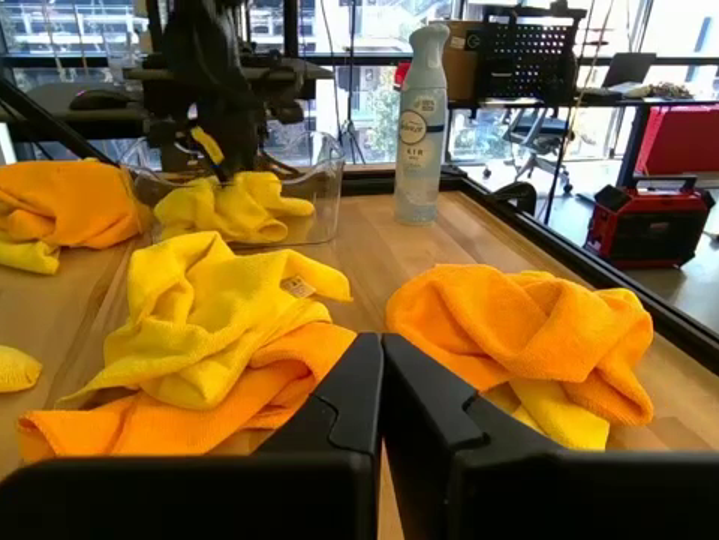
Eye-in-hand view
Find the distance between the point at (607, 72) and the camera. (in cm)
319.6 cm

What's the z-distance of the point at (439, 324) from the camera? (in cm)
37.6 cm

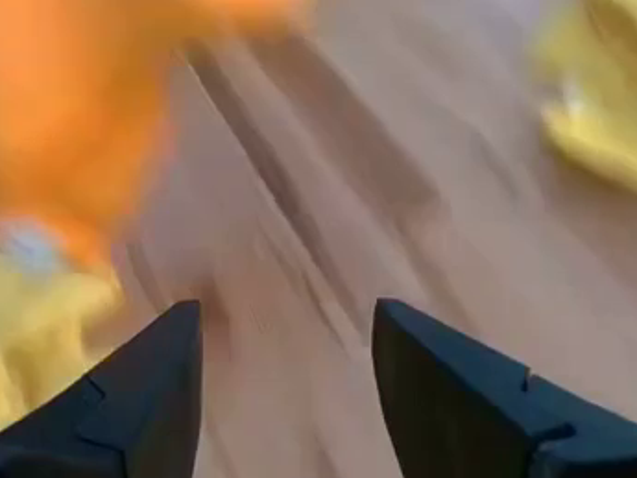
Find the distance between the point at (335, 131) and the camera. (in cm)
40.8 cm

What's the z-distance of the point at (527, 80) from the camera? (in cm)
41.3 cm

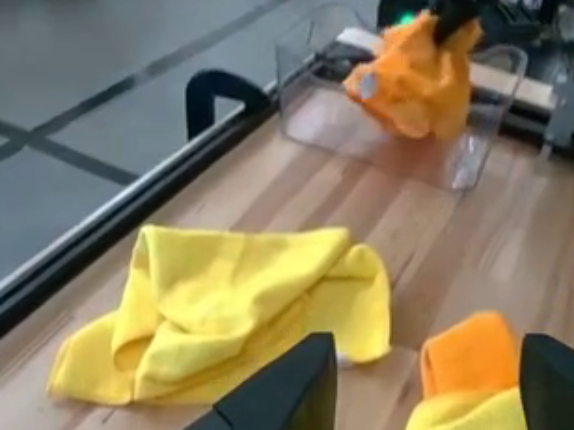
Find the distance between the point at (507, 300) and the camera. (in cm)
50.8 cm

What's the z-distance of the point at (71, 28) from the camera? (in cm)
308.6 cm

